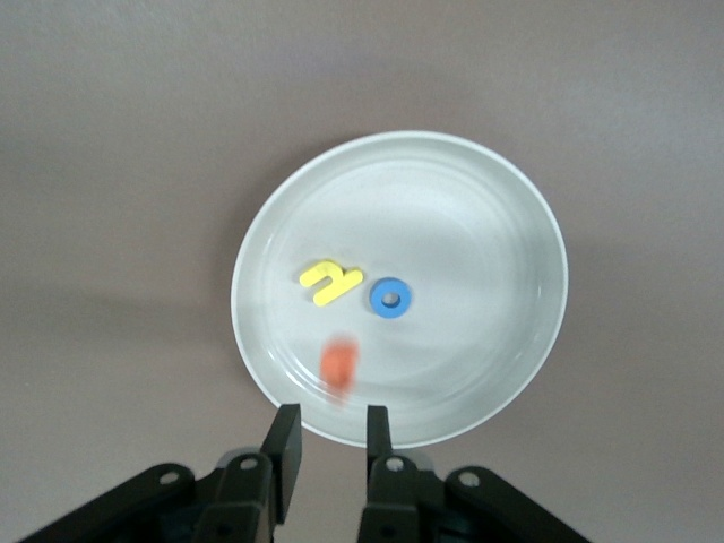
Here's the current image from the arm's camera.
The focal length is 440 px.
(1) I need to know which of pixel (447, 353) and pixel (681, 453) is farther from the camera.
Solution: Pixel (681, 453).
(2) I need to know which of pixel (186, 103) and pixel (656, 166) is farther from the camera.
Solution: Pixel (656, 166).
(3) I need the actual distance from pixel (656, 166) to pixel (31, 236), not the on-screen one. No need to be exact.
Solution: 15 inches.
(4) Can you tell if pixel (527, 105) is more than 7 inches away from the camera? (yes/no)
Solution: Yes.
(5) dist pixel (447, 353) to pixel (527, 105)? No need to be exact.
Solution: 6 inches.
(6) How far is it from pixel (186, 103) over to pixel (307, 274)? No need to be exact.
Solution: 4 inches.
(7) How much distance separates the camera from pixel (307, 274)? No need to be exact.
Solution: 10 inches.
